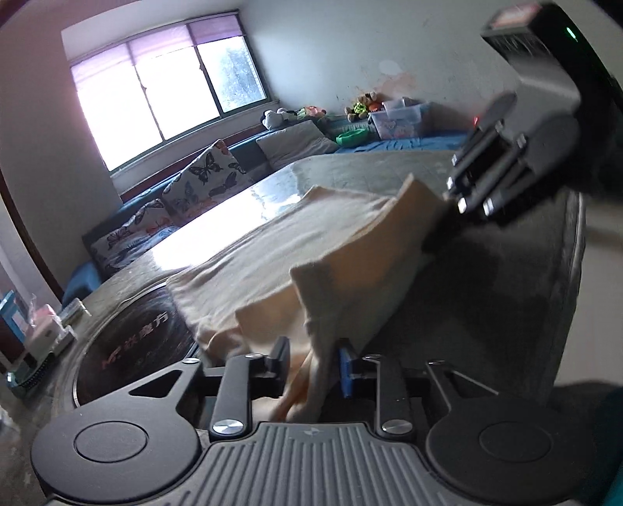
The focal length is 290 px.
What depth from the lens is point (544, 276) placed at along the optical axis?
0.177 m

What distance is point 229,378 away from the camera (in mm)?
87

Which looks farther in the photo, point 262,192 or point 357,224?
point 262,192

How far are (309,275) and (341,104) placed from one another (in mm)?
2840

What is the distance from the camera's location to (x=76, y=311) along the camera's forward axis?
0.437 meters

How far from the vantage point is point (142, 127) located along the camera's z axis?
2248 mm

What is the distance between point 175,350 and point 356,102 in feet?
8.818

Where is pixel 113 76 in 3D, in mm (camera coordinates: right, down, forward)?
(-1973, -1958, 1824)

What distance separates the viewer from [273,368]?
0.105 m

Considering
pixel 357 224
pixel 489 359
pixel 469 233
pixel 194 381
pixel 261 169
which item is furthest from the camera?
pixel 261 169

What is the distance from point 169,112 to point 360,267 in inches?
123.71

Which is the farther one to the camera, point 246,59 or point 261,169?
point 246,59

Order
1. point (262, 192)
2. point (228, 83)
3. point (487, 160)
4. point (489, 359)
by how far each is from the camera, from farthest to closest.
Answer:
1. point (228, 83)
2. point (262, 192)
3. point (487, 160)
4. point (489, 359)

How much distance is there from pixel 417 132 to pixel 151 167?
2359 mm

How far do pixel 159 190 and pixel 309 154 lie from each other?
122.2 centimetres

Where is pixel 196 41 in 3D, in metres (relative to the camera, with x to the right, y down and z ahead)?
(-1.284, -2.559, 2.204)

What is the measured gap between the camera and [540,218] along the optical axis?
235mm

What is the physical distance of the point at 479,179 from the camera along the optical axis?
7.51 inches

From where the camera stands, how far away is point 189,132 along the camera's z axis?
2.563 meters

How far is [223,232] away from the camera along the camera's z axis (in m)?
0.487

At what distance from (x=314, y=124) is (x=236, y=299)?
2532 millimetres

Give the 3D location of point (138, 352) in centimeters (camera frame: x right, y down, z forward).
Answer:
(-20.1, 8.9, 28.0)

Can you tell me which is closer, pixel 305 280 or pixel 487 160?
pixel 305 280
